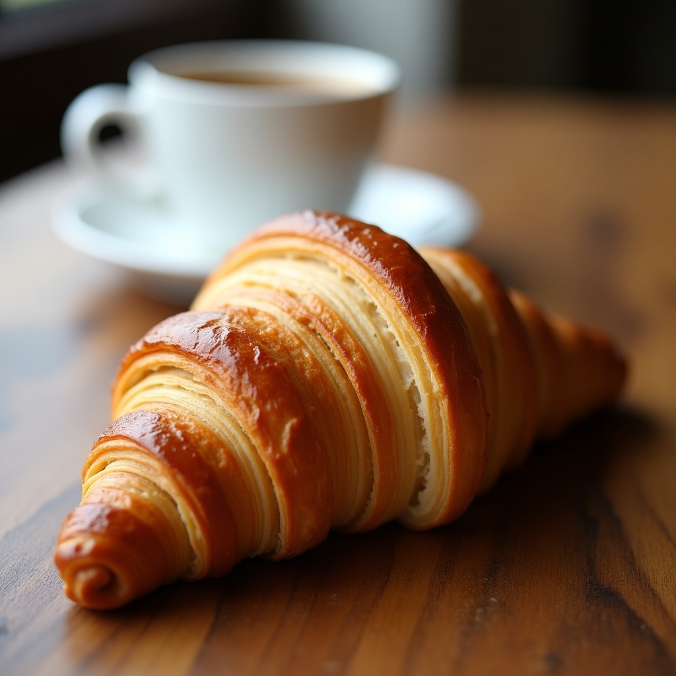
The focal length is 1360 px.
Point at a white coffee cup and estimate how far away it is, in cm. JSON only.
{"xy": [240, 130], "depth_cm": 43.4}
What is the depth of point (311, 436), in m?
0.305
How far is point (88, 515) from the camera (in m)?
0.296
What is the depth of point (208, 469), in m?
0.301
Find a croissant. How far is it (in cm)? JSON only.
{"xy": [318, 406], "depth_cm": 31.0}
